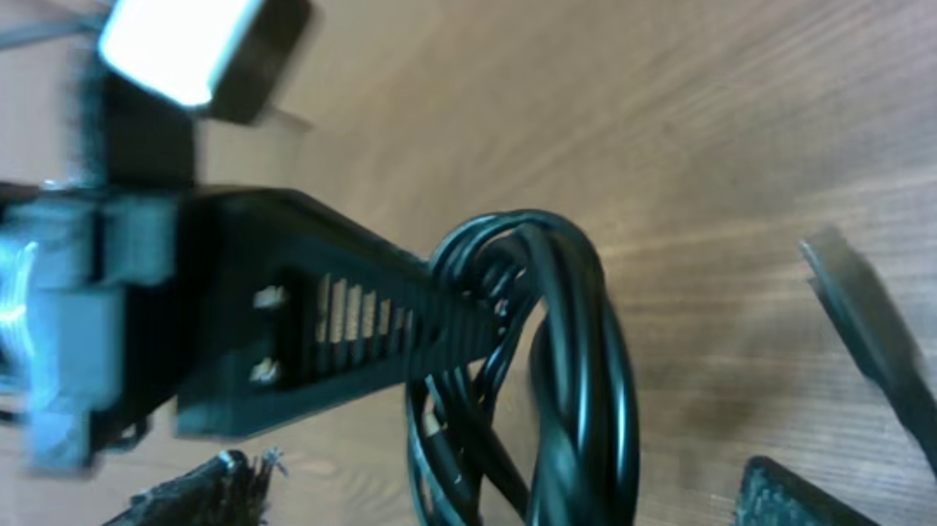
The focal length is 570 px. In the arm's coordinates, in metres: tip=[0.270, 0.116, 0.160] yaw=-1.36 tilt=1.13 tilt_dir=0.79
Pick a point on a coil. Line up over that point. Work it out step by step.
Coil: at (568, 384)
Spot straight below the gripper: (530, 485)
Error right in the image ≈ 0.008 m
Error up in the image ≈ 0.017 m
Image right, in the arm's axes = (cos(yaw), sin(yaw)) = (cos(-1.36), sin(-1.36)) = (0.209, -0.978)
Image up, in the arm's axes = (-sin(yaw), cos(yaw)) = (0.978, 0.209)
Move = error right · image right + error up · image up = 0.008 · (0.209, -0.978) + 0.017 · (0.978, 0.209) = (0.018, -0.004) m
Goal = tip + move = (0.270, 0.116) + (0.018, -0.004) = (0.288, 0.112) m
Length of the move = √(0.018² + (-0.004)²) = 0.018 m
Lined up before moving (within 0.02 m)? 0.018 < 0.02, so yes
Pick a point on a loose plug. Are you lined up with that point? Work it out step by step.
Loose plug: at (852, 288)
Spot straight below the gripper: (530, 485)
Error right in the image ≈ 0.009 m
Error up in the image ≈ 0.082 m
Image right, in the arm's axes = (cos(yaw), sin(yaw)) = (cos(-1.36), sin(-1.36)) = (0.209, -0.978)
Image up, in the arm's axes = (-sin(yaw), cos(yaw)) = (0.978, 0.209)
Move = error right · image right + error up · image up = 0.009 · (0.209, -0.978) + 0.082 · (0.978, 0.209) = (0.082, 0.008) m
Goal = tip + move = (0.270, 0.116) + (0.082, 0.008) = (0.352, 0.124) m
Length of the move = √(0.082² + 0.008²) = 0.082 m
Lined up (within 0.02 m)? 0.082 ≥ 0.02, so no
